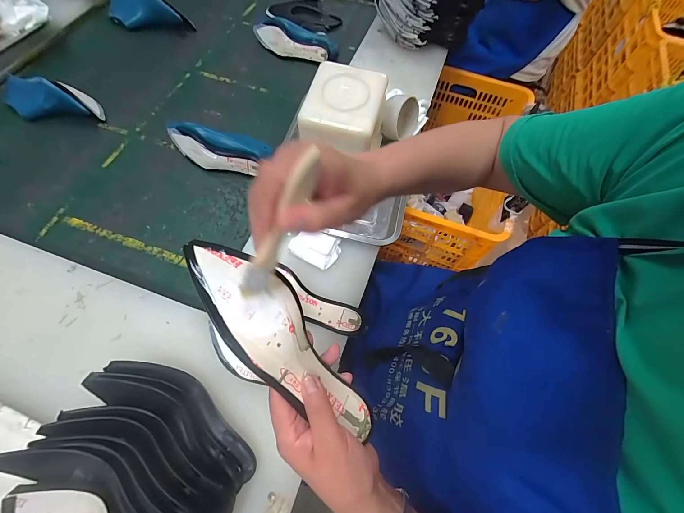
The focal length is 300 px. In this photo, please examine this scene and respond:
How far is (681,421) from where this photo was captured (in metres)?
0.149

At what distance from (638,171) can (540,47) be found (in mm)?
968

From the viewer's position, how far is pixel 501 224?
0.771 m

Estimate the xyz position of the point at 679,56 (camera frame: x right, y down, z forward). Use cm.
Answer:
(114.3, -67.7, 101.9)

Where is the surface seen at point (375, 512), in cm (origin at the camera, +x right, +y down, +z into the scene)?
(2.7, 20.4, 23.9)

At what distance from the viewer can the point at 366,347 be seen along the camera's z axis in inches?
21.51

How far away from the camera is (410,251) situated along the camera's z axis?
3.147 ft

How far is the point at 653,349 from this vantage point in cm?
17.3

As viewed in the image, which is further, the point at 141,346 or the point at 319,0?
the point at 319,0

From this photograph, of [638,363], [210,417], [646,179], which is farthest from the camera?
[210,417]

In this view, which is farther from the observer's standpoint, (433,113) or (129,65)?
(433,113)

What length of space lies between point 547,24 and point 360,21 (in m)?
0.574

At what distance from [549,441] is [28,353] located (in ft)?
2.280

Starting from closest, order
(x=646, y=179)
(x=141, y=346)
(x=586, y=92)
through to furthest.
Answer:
1. (x=646, y=179)
2. (x=141, y=346)
3. (x=586, y=92)

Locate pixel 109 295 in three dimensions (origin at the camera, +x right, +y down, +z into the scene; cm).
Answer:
(-41.2, 6.9, 53.2)

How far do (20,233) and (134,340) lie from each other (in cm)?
40.3

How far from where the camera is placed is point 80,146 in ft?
2.402

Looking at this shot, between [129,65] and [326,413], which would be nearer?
[326,413]

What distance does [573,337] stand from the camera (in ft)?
0.677

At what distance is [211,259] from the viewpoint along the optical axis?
274 millimetres

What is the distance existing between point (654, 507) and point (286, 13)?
4.513 ft

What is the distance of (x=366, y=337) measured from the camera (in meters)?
0.548

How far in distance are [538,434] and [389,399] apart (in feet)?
0.751
